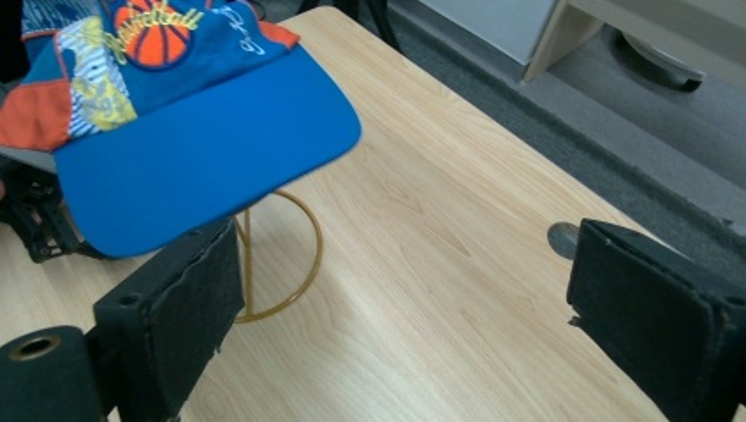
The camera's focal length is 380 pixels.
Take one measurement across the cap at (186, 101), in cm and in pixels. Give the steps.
Real span ~ 14.6 cm
Edge pixels: (62, 188), (287, 32)
Apparent span = sqrt((287 - 62)**2 + (188 - 32)**2) = 274 px
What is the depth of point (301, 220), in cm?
42.7
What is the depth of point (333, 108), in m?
0.20
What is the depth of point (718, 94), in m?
1.56
